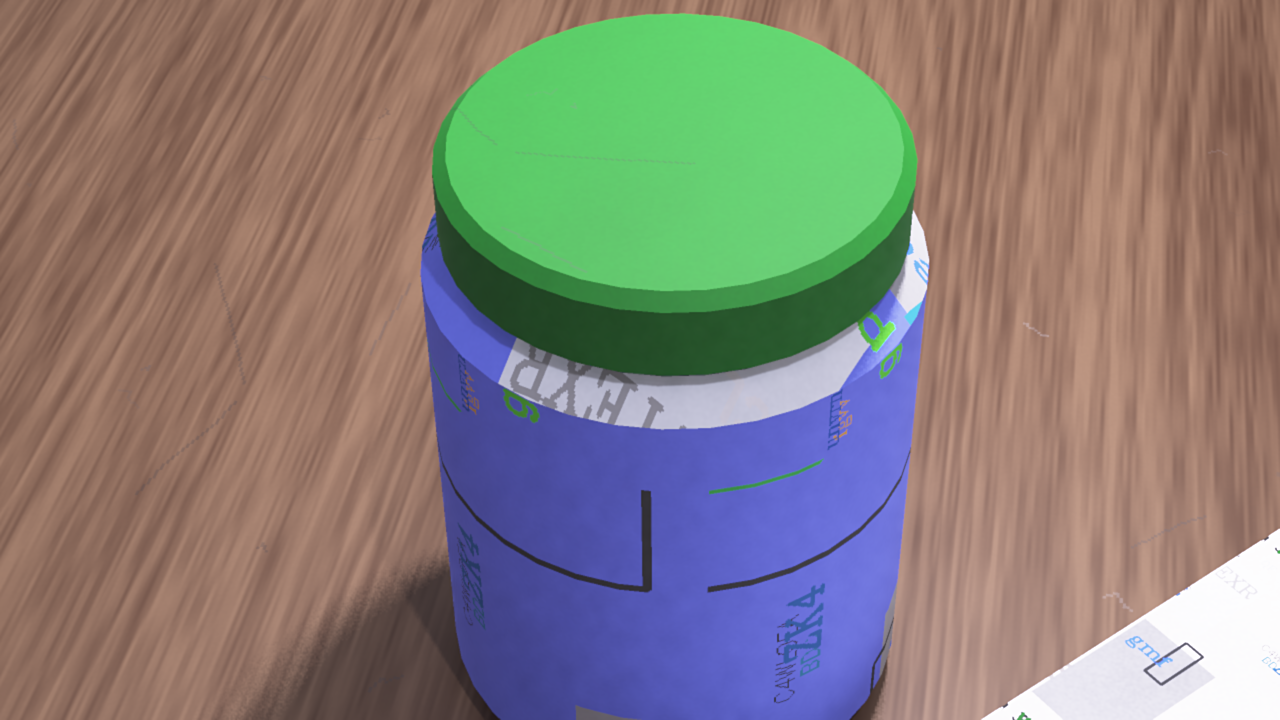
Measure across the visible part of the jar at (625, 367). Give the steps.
Real size ≈ 7.0 cm
Edges: (430, 367), (918, 367)
Size in the image = 918 − 430 = 488 px
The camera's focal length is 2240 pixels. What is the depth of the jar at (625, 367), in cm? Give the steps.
Depth = focal length × real size / size in the image = 2240 × 7.0 / 488 = 32.1 cm
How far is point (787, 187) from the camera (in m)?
0.304
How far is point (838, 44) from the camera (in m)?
0.511
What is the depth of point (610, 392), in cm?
29.9
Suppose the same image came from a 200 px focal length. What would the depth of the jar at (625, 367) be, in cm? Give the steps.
Depth = focal length × real size / size in the image = 200 × 7.0 / 488 = 2.9 cm
